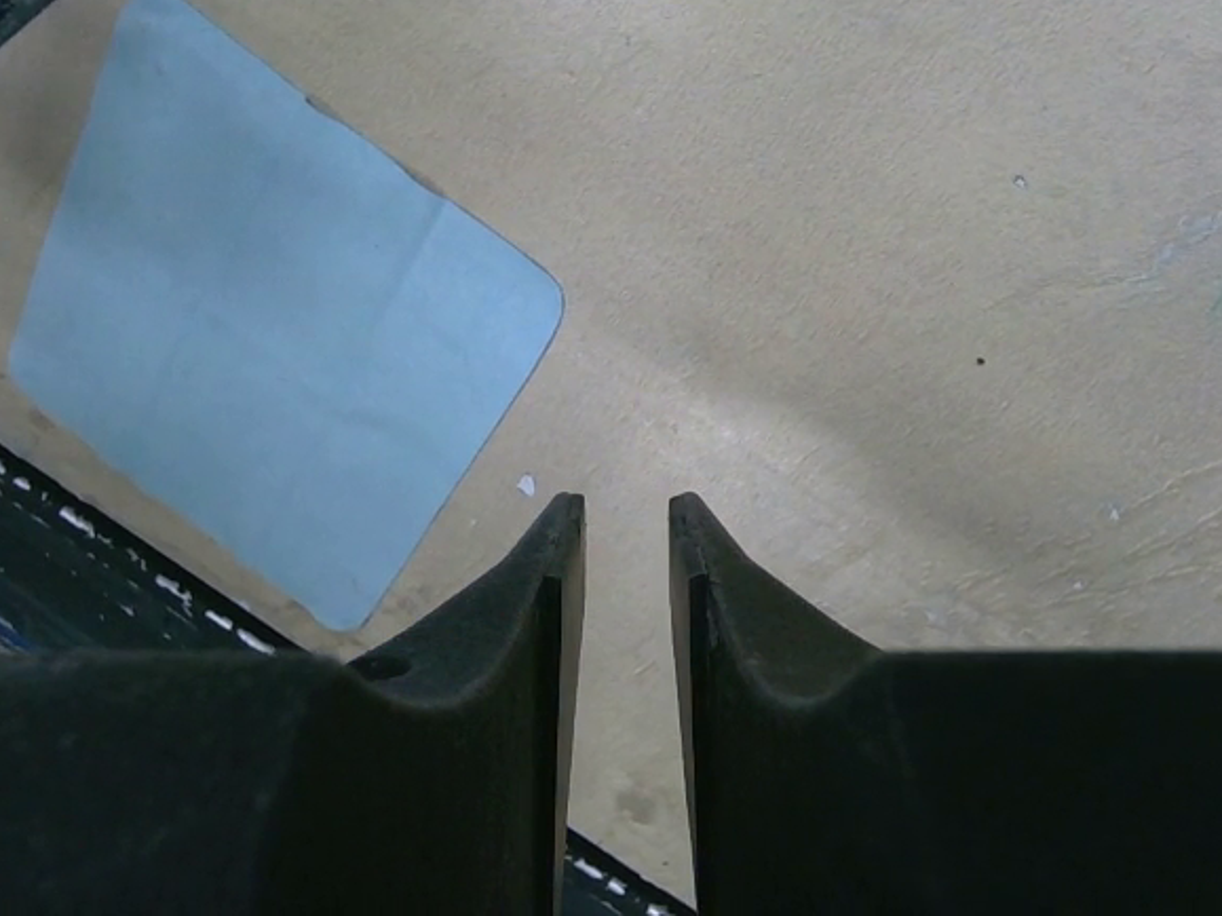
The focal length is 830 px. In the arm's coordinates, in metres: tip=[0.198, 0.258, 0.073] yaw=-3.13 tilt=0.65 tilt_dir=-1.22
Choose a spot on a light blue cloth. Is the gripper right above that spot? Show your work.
Light blue cloth: at (288, 336)
Going straight down, the gripper lands at: (689, 414)
Error right in the picture ≈ -0.112 m
Error up in the picture ≈ 0.016 m
Picture right, in the arm's axes = (cos(yaw), sin(yaw)) = (cos(-3.13), sin(-3.13)) = (-1.000, -0.012)
Picture up, in the arm's axes = (-sin(yaw), cos(yaw)) = (0.012, -1.000)
Move = error right × picture right + error up × picture up = -0.112 × (-1.000, -0.012) + 0.016 × (0.012, -1.000) = (0.112, -0.015) m
Goal = tip + move = (0.198, 0.258) + (0.112, -0.015) = (0.310, 0.243) m
Length of the move = √(0.112² + (-0.015)²) = 0.113 m
Lined up (within 0.02 m)? 0.113 ≥ 0.02, so no
